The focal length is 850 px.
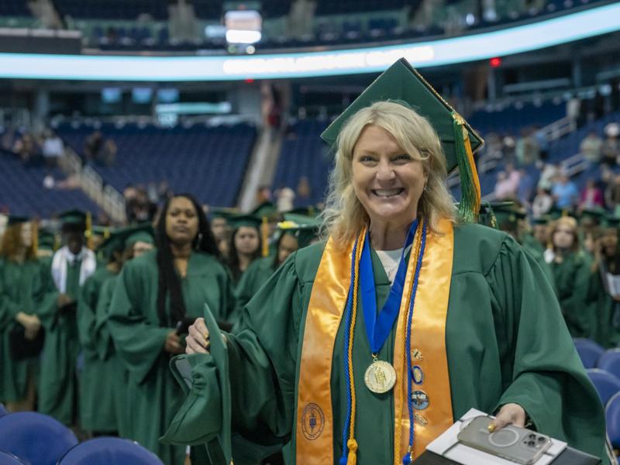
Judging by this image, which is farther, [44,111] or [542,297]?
[44,111]

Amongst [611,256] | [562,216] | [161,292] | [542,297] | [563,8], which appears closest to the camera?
[542,297]

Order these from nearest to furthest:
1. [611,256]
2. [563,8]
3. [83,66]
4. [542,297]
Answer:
[542,297]
[611,256]
[563,8]
[83,66]

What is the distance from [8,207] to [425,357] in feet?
56.8

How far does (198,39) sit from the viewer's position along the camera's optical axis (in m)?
23.7

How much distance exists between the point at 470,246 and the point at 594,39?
18.3 meters

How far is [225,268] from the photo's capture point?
16.0 ft

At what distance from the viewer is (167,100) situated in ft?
83.0

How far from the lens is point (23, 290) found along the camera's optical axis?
692 cm

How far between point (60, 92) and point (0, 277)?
19.1m

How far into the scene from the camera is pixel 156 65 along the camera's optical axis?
2306 centimetres

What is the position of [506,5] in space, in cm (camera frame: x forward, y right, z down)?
(2092, 485, -561)

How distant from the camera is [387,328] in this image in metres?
2.18

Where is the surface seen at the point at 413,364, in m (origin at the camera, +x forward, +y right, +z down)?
(2.14, 0.26, 0.33)

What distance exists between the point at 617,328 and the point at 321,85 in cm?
1767

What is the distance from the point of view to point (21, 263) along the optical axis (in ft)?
23.0

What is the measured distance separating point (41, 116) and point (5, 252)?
60.2 feet

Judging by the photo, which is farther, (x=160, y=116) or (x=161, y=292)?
(x=160, y=116)

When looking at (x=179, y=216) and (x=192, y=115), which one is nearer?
(x=179, y=216)

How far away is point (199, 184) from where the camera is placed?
806 inches

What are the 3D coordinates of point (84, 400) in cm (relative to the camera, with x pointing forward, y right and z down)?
(626, -166, 124)

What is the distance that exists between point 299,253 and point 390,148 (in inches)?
17.6

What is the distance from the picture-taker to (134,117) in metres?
25.2
